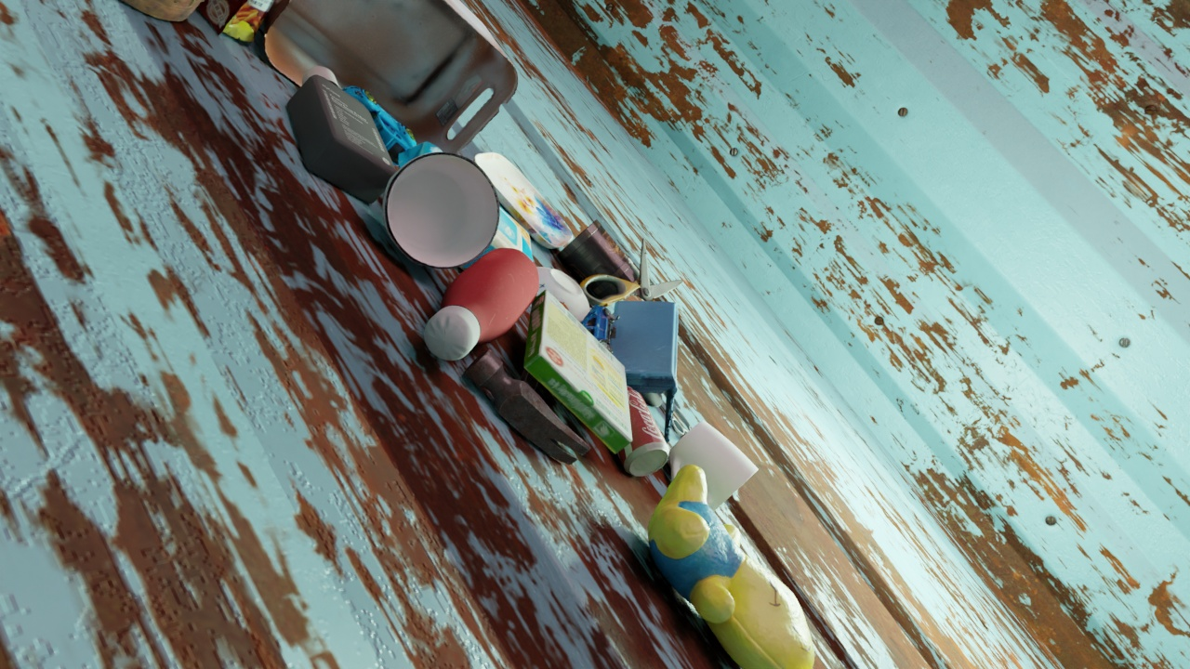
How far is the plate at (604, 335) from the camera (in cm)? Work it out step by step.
Edges: (591, 309), (665, 400)
Physical span ≈ 16.0 cm
Apparent span = √((665 − 591)² + (400 − 309)²) = 117 px
Focal length ≈ 850 px
Depth = focal length × physical span ÷ apparent span = 850 × 16.0 ÷ 117 = 116.2 cm
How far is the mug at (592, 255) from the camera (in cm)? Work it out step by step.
Edges: (589, 224), (635, 281)
Physical span ≈ 11.3 cm
Apparent span = √((635 − 589)² + (281 − 224)²) = 73 px
Depth = focal length × physical span ÷ apparent span = 850 × 11.3 ÷ 73 = 131.6 cm
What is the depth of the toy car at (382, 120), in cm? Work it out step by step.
Edges: (351, 85), (405, 161)
Physical span ≈ 10.6 cm
Apparent span = √((405 − 351)² + (161 − 85)²) = 93 px
Depth = focal length × physical span ÷ apparent span = 850 × 10.6 ÷ 93 = 96.9 cm
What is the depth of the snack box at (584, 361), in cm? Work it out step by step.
Edges: (546, 290), (617, 452)
Physical span ≈ 18.4 cm
Apparent span = √((617 − 546)² + (452 − 290)²) = 177 px
Depth = focal length × physical span ÷ apparent span = 850 × 18.4 ÷ 177 = 88.4 cm
